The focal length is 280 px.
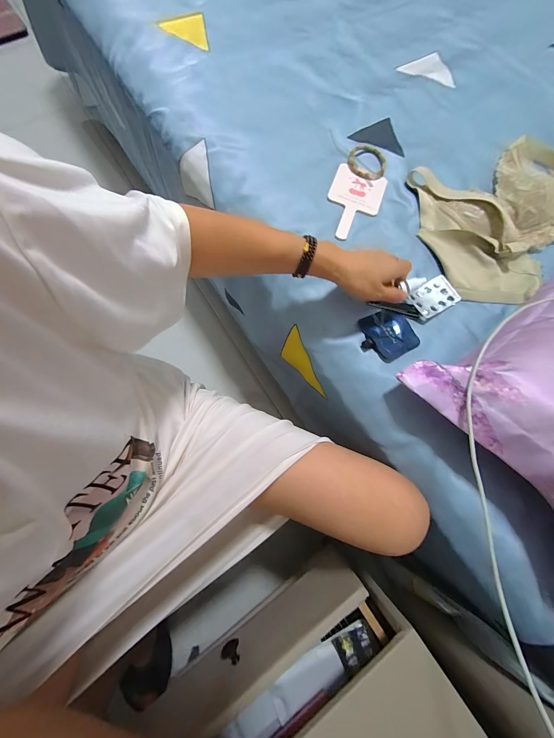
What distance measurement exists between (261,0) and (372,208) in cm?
54.9

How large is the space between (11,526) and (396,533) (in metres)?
0.34

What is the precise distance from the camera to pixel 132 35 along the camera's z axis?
20.94 inches

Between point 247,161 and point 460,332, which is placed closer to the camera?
point 460,332

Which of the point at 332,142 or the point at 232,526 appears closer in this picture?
the point at 232,526

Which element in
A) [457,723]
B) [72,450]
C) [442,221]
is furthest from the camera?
[457,723]

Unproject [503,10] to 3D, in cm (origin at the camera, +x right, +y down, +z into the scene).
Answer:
(51.9, -82.0, 63.6)

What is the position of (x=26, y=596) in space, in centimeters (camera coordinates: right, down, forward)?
(-20.2, 18.4, 22.4)

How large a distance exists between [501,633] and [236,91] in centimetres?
94.8

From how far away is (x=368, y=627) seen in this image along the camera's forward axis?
394 millimetres

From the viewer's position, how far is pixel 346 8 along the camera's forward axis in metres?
0.61

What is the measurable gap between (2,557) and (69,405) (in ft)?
0.34

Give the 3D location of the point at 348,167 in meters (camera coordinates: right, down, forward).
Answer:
(0.123, -0.347, 0.477)

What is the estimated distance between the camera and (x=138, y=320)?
23.6 centimetres

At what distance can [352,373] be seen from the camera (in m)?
0.40

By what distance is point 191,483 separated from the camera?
348 millimetres

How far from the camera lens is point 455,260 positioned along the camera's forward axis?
44.4cm

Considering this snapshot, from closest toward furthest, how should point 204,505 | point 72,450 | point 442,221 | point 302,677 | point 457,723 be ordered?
point 72,450 < point 204,505 < point 302,677 < point 442,221 < point 457,723

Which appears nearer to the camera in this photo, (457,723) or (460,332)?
(460,332)

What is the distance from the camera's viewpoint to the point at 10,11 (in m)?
1.13

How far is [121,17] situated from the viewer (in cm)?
55.2

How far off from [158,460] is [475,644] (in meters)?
0.53

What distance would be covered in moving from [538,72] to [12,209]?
1.00 m
